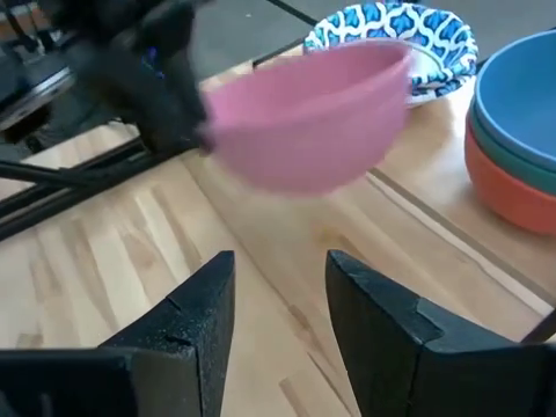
- What depth would a depth sensor at the camera report for the spot at pixel 275,79? Tell me briefly.
- About 283 mm from the camera.
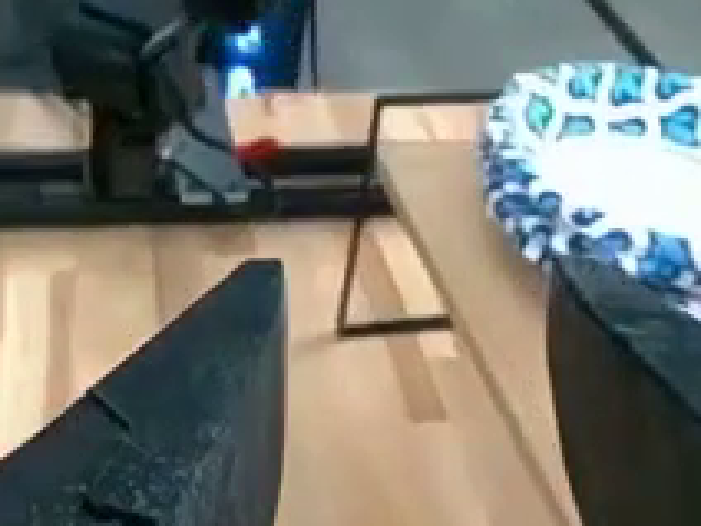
- What depth would a depth sensor at the camera report for the spot at pixel 464,21? Tell me briefly.
- About 2972 mm from the camera.
